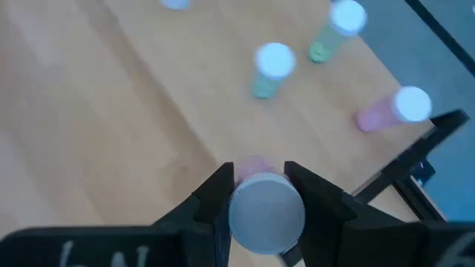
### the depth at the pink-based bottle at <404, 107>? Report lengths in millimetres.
Roughly 171 millimetres from the viewpoint.

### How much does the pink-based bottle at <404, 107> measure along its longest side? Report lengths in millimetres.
It comes to about 62 millimetres.

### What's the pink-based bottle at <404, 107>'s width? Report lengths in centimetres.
About 2 centimetres.

